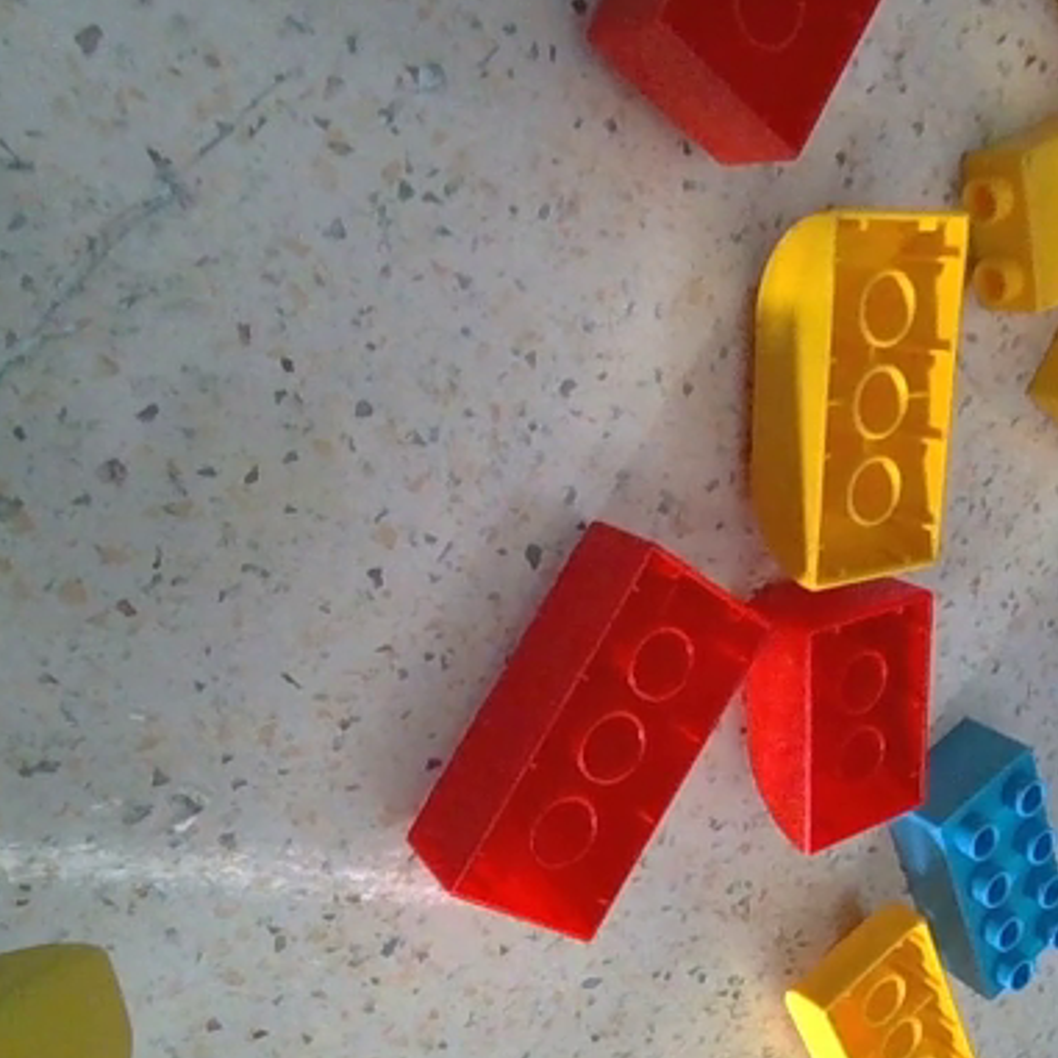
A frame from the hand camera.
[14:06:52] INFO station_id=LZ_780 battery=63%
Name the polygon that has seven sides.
Heptagon
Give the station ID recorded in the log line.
LZ_780
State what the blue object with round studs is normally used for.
Building toy structures
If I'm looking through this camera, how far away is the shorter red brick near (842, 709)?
Roughly 206 mm.
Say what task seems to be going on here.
The robot or gripper seems to be picking up or sorting scattered toy bricks.
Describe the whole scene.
Red, yellow and blue plastic toy bricks are scattered on a pale, speckled surface. Most of them are on the right side, and several are tipped over so their hollow undersides show. The left side is mostly bare, apart from a yellowish object at the bottom corner.
